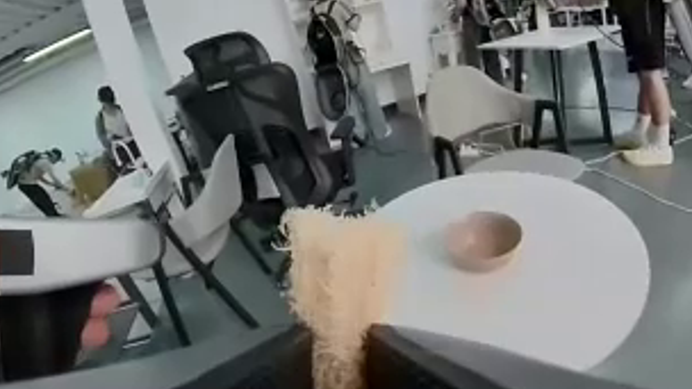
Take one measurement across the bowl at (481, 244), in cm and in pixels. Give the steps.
Physical size ≈ 12.1 cm
Edge pixels: (442, 242), (520, 242)
Size in the image = 520 - 442 = 78 px
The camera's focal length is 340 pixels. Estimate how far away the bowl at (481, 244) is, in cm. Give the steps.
Distance from the camera = focal length · physical size / size in the image = 340 · 12.1 / 78 = 52.7 cm
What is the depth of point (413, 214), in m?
0.68
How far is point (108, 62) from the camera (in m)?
2.28
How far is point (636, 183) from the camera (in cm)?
152.6
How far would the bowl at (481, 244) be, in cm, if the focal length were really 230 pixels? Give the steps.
Distance from the camera = focal length · physical size / size in the image = 230 · 12.1 / 78 = 35.7 cm
